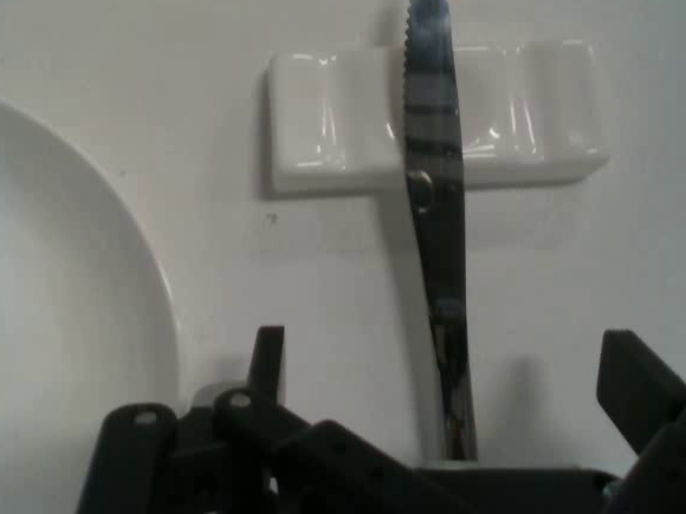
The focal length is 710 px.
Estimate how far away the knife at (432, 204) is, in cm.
21.0
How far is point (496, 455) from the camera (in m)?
0.213
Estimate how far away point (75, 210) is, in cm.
20.9
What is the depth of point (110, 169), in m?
0.221
